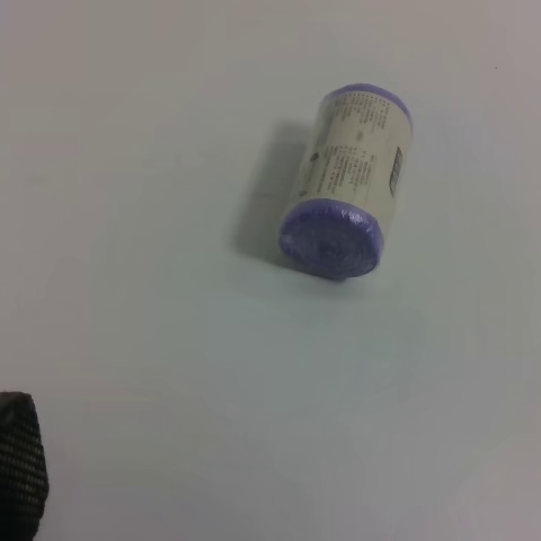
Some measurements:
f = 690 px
Q1. The roll at (337, 219) — how far ahead of the fingertips along the approach axis?
A. 0.255 m
B. 0.511 m
C. 1.023 m
D. 0.127 m
A1. A.

Q2. how far sideways is the roll at (337, 219) from the tool tip
A2. 0.019 m to the right

